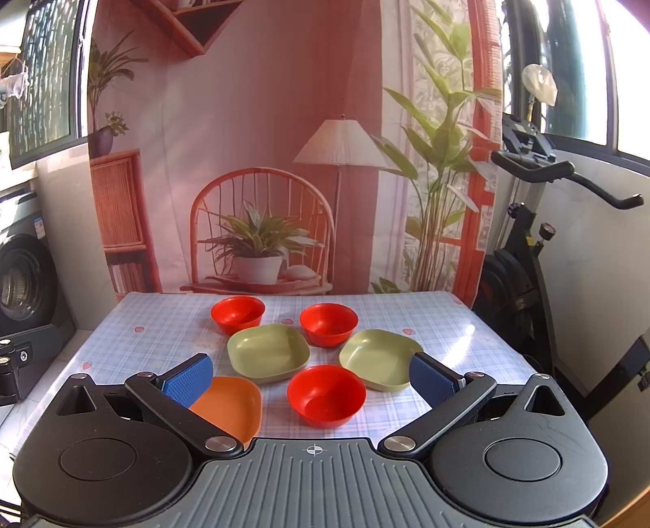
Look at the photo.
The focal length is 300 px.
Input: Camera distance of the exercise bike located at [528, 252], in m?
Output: 0.773 m
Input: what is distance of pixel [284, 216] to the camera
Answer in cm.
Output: 81.1 cm
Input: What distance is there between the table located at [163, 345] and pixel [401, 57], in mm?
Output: 915 mm
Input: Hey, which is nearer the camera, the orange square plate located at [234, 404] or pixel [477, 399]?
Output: pixel [477, 399]
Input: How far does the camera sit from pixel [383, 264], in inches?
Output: 35.3 in
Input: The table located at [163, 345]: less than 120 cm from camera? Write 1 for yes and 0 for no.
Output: 1
